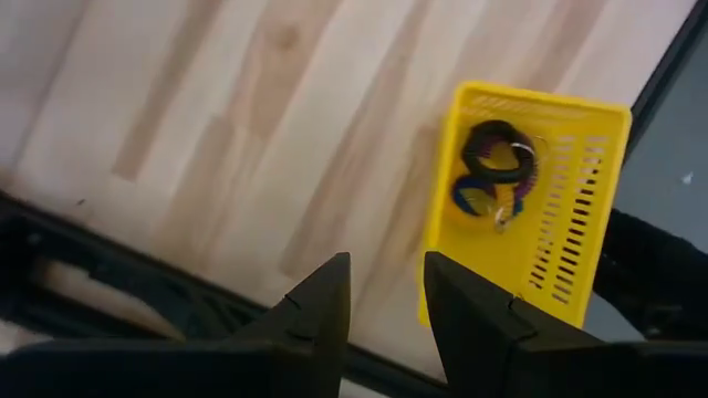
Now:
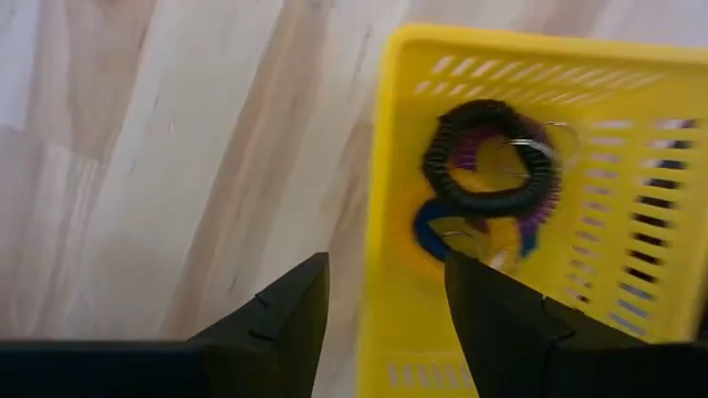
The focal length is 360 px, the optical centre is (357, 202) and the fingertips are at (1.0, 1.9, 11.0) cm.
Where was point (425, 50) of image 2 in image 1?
[471, 93]
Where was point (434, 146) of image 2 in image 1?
[468, 143]
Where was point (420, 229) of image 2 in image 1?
[456, 193]
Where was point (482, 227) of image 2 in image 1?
[492, 192]
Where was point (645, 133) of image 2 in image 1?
[582, 143]
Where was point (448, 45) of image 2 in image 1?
[483, 92]
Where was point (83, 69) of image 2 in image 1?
[265, 85]
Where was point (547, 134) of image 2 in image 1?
[531, 141]
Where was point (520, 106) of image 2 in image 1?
[516, 124]
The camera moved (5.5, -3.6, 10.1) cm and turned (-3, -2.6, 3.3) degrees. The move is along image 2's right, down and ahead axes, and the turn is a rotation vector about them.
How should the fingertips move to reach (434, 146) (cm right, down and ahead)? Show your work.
In image 1: (468, 143)
Lens distortion: small
Corrected for the turn = (468, 143) rotated by (3, 2.6, -3.3) degrees = (483, 115)
Disparity in x = 483 - 434 = 49 px
Pixels from centre = 483 - 357 = 126 px
Depth = (focal length * move right - pixels from centre * move ahead) / disparity = (360 * 5.5 - 126 * 10.1) / 49 = (1980 - 1272.6) / 49 = 707.4 / 49 = 14.4 cm
Right of the camera = (x - centre x) * depth / focal length = (434 - 357) * 14.4 / 360 = 3.1 cm
Down from the camera = (y - centre y) * depth / focal length = (146 - 202) * 14.4 / 360 = -2.2 cm
Offset = (right, down, depth) - fingertips = (3.1, -2.2, 14.4) - (1.0, 1.9, 11.0) = (2.1, -4.1, 3.4) cm
Is that point where the fingertips would close? no
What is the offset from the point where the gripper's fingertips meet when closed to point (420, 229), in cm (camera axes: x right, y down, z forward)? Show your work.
In image 1: (456, 193)
Lens distortion: small
Corrected for the turn = (456, 193) rotated by (3, 2.6, -3.3) degrees = (473, 168)
Disparity in y = 168 - 229 = -61 px
Pixels from centre = 168 - 202 = -34 px
Depth = (focal length * move down - pixels from centre * move ahead) / disparity = (360 * (-3.6) - (-34) * 10.1) / (-61) = (-1296 - (-343.4)) / (-61) = -952.6 / (-61) = 15.6 cm
Right of the camera = (x - centre x) * depth / focal length = (420 - 357) * 15.6 / 360 = 2.7 cm
Down from the camera = (y - centre y) * depth / focal length = (229 - 202) * 15.6 / 360 = 1.2 cm
Offset = (right, down, depth) - fingertips = (2.7, 1.2, 15.6) - (1.0, 1.9, 11.0) = (1.7, -0.7, 4.6) cm
Is that point where the fingertips would close? no
